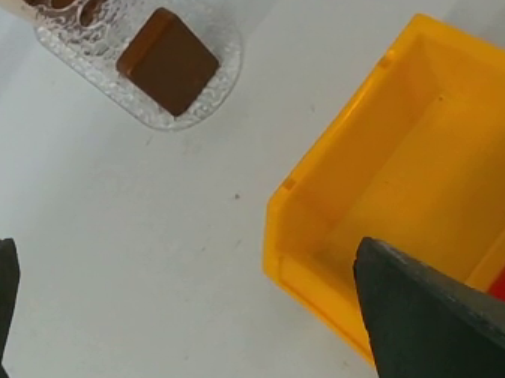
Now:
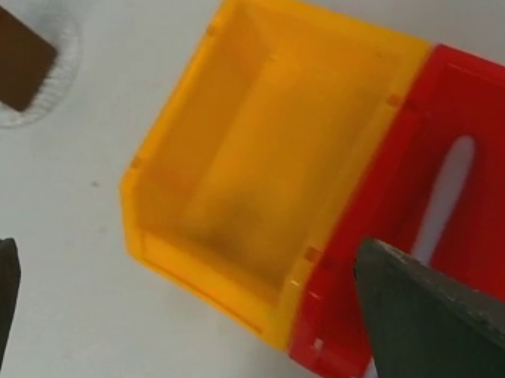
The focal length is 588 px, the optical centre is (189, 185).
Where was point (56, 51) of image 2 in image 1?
[218, 63]
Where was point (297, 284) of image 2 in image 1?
hidden
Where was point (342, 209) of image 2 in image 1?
[503, 266]
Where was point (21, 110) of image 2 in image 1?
[176, 115]
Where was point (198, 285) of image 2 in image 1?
[330, 316]
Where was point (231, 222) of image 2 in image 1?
hidden
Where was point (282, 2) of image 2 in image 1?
[465, 41]
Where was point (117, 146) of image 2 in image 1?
[265, 162]
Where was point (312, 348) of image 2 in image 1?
out of view
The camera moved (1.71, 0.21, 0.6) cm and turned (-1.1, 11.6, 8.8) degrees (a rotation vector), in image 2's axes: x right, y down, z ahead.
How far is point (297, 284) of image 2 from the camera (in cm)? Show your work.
Match in image 1: hidden, so can't triangulate
Estimated depth ≈ 29.0 cm
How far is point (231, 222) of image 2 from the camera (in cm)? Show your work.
Match in image 1: hidden, so can't triangulate
Estimated depth ≈ 39.0 cm
